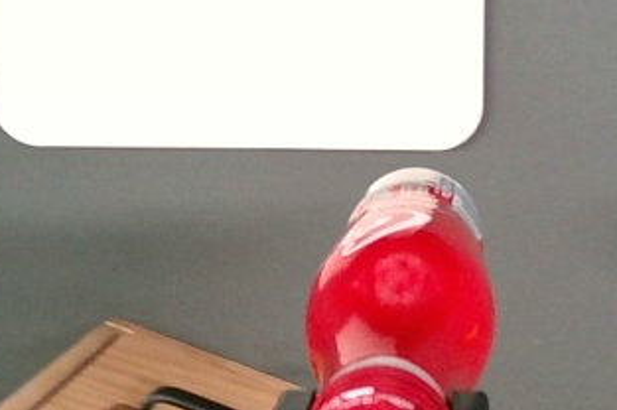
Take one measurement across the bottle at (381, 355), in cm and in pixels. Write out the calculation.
Real size ≈ 4.5 cm
Endpoints: (309, 353), (488, 358)
Size in the image = sqrt((488 - 309)^2 + (358 - 353)^2) = 179 px
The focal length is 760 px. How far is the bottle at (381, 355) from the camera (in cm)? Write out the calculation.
Depth = focal length * real size / size in the image = 760 * 4.5 / 179 = 19.1 cm
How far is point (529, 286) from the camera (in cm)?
60.6
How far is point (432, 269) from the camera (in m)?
0.19
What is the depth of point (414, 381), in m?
0.14
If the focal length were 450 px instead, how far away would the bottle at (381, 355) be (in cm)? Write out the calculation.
Depth = focal length * real size / size in the image = 450 * 4.5 / 179 = 11.3 cm
